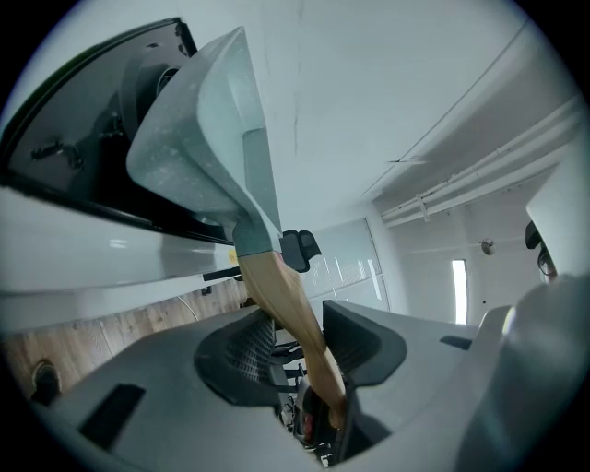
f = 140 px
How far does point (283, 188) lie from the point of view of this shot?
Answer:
around 119.2cm
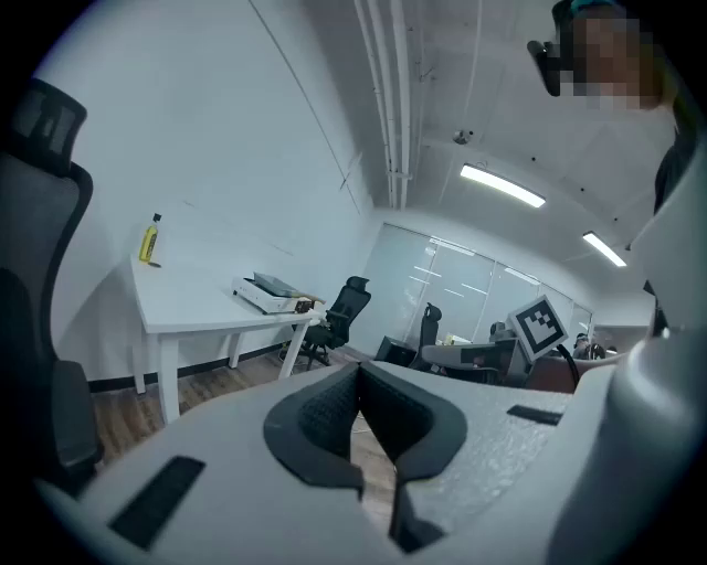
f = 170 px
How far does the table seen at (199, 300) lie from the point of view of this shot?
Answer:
around 44.3cm
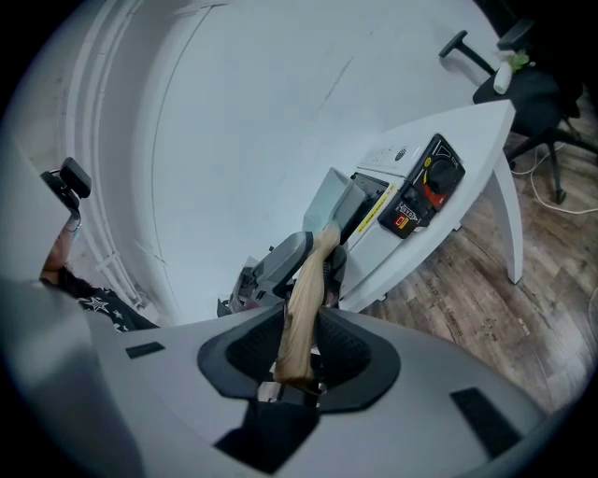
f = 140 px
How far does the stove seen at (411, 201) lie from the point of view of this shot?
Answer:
around 14.5cm
